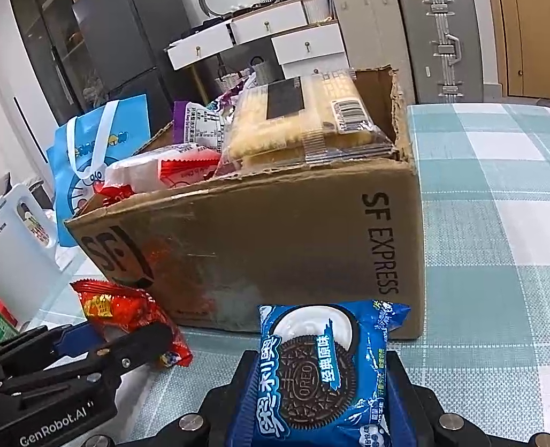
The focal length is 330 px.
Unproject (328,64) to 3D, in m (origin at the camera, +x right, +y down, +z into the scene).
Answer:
(0.282, -0.951, 1.768)

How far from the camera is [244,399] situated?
0.085 metres

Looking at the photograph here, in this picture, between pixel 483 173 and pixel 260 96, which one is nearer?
pixel 260 96

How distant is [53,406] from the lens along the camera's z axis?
0.312 ft

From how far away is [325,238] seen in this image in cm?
12.4

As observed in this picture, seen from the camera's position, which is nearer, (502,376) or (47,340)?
(502,376)

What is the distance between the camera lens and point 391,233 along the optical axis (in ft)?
0.370

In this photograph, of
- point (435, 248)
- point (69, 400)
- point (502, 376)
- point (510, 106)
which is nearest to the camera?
point (69, 400)

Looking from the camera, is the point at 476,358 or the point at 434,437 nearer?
the point at 434,437

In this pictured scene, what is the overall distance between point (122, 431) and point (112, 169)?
0.160 metres

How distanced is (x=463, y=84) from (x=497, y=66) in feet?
2.086

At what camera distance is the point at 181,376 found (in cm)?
18.0

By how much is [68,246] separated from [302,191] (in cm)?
68.4

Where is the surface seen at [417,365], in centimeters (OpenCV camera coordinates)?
(7.4, 7.3, 14.8)

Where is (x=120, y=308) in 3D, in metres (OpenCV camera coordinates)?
(-0.088, 0.043, 0.164)

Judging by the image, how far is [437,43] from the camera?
136.7cm

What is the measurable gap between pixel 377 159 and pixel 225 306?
0.115 m

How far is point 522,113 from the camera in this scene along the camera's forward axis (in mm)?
367

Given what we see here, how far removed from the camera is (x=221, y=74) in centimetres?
206.4

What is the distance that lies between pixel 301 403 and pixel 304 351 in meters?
0.019

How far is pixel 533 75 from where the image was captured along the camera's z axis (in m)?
1.557

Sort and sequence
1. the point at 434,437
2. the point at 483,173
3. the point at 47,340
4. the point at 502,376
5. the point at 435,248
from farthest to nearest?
the point at 483,173 > the point at 435,248 > the point at 47,340 > the point at 502,376 > the point at 434,437

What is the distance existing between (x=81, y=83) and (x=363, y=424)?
3.104 meters
